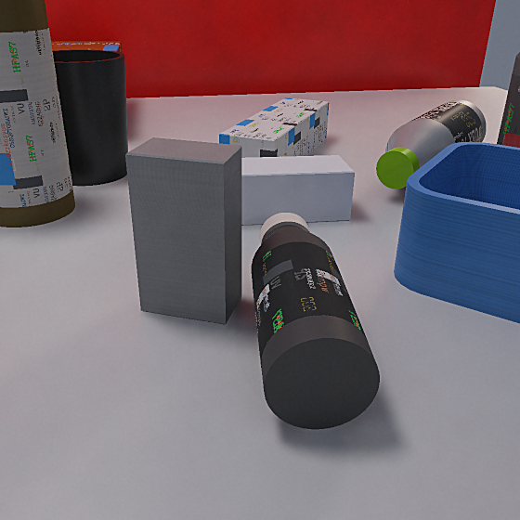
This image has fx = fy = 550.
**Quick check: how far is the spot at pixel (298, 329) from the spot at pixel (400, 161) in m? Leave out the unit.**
0.251

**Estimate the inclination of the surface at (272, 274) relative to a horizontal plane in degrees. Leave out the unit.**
41

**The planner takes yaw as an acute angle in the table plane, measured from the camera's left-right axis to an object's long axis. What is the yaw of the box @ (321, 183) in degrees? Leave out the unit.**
8

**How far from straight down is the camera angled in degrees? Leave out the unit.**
62

